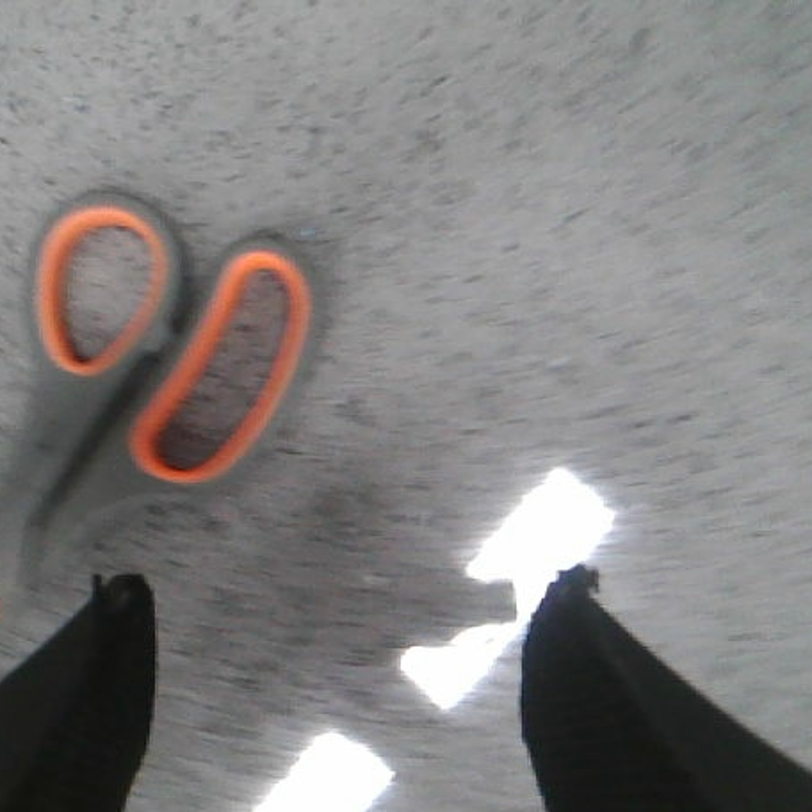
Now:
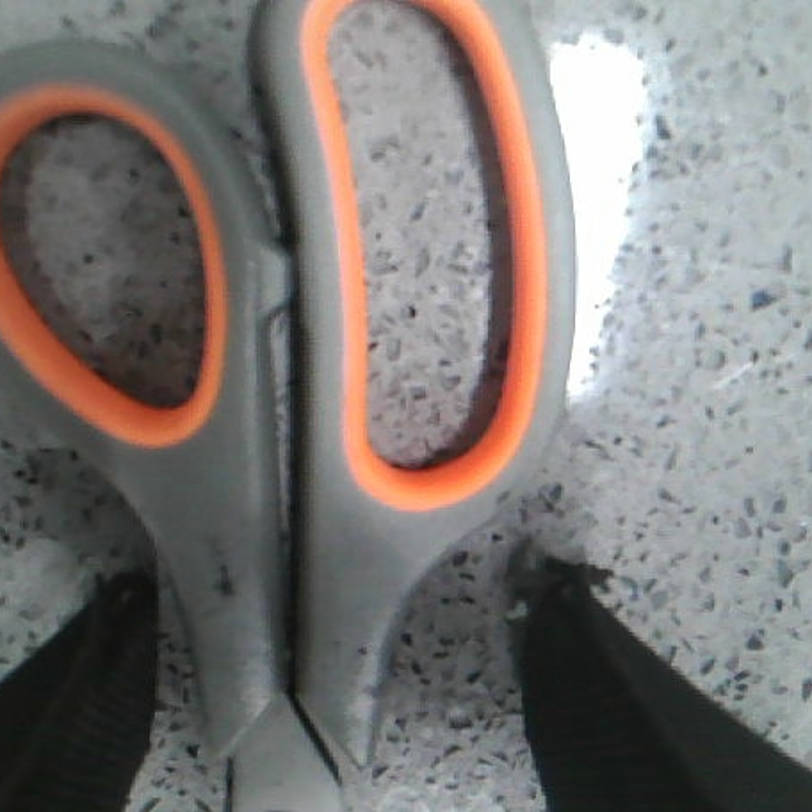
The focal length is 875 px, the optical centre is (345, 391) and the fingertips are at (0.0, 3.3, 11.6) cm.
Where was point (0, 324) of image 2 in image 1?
[39, 282]
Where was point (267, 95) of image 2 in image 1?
[208, 275]
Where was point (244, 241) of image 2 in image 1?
[158, 316]
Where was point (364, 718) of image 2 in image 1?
[55, 553]
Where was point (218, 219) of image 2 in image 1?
[154, 301]
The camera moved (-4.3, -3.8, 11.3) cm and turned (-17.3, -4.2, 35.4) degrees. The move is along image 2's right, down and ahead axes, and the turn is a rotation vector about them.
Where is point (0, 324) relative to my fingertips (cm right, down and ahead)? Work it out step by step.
In image 1: (39, 282)
Lens distortion: small
Without the rotation = (39, 282) rotated by (17.3, 4.2, -35.4) degrees = (5, 211)
Disparity in y = 211 - 324 = -113 px
Pixels from centre = 211 - 391 = -180 px
Depth = (focal length * move down - pixels from centre * move ahead) / disparity = (875 * (-3.8) - (-180) * 11.3) / (-113) = (-3325 - (-2034)) / (-113) = -1291 / (-113) = 11.4 cm
Right of the camera = (x - centre x) * depth / focal length = (0 - 345) * 11.4 / 875 = -4.5 cm
Down from the camera = (y - centre y) * depth / focal length = (324 - 391) * 11.4 / 875 = -0.9 cm
From the fingertips = (right, down, depth) - fingertips = (-4.5, -0.9, 11.4) - (0.0, 3.3, 11.6) = (-4.5, -4.2, -0.2) cm
Between the fingers? no
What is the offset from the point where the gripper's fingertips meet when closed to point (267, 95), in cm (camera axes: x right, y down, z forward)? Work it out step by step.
In image 1: (208, 275)
Lens distortion: small
Without the rotation = (208, 275) rotated by (17.3, 4.2, -35.4) degrees = (135, 99)
Disparity in x = 135 - 267 = -132 px
Pixels from centre = 135 - 345 = -210 px
Depth = (focal length * move right - pixels from centre * move ahead) / disparity = (875 * (-4.3) - (-210) * 11.3) / (-132) = (-3762.5 - (-2373)) / (-132) = -1389.5 / (-132) = 10.5 cm
Right of the camera = (x - centre x) * depth / focal length = (267 - 345) * 10.5 / 875 = -0.9 cm
Down from the camera = (y - centre y) * depth / focal length = (95 - 391) * 10.5 / 875 = -3.6 cm
From the fingertips = (right, down, depth) - fingertips = (-0.9, -3.6, 10.5) - (0.0, 3.3, 11.6) = (-0.9, -6.9, -1.1) cm
Between the fingers? no
